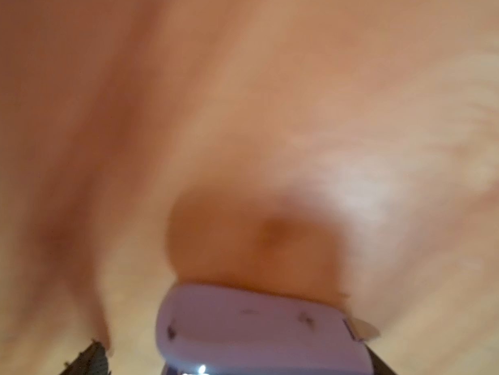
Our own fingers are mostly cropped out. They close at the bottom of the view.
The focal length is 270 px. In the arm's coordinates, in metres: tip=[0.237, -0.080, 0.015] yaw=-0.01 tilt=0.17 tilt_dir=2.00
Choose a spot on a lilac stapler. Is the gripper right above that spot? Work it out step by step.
Lilac stapler: pixel (258, 333)
Where the gripper would land: (223, 354)
Error right in the picture ≈ 0.011 m
Error up in the picture ≈ 0.019 m
Picture right, in the arm's axes = (cos(yaw), sin(yaw)) = (cos(-0.01), sin(-0.01)) = (1.000, -0.010)
Picture up, in the arm's axes = (-sin(yaw), cos(yaw)) = (0.010, 1.000)
Move = error right × picture right + error up × picture up = 0.011 × (1.000, -0.010) + 0.019 × (0.010, 1.000) = (0.011, 0.019) m
Goal = tip + move = (0.237, -0.080) + (0.011, 0.019) = (0.248, -0.061) m
Distance to move = √(0.011² + 0.019²) = 0.022 m
Lined up (within 0.02 m)? 0.022 ≥ 0.02, so no
